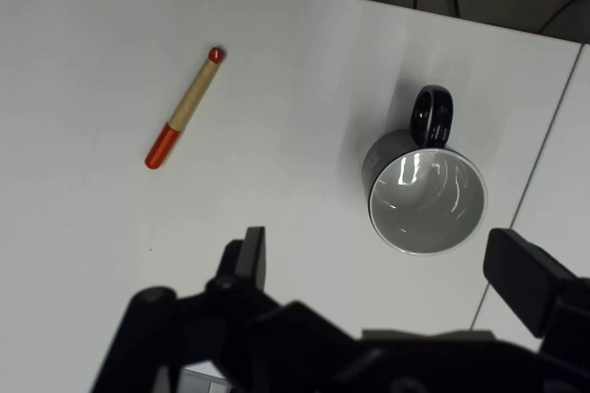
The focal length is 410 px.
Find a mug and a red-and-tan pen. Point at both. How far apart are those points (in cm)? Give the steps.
Mug: pixel (426, 210), depth ≈ 37.2 cm
Red-and-tan pen: pixel (185, 109), depth ≈ 38.4 cm
Offset in the image plane ≈ 24.3 cm
Depth offset = 38.4 - 37.2 = 1.2 cm
Distance = √(offset in the image plane² + depth offset²) = √(24.3² + 1.2²) = 24.3 cm
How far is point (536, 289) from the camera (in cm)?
13.0
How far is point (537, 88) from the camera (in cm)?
36.0
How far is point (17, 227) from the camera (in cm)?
44.8
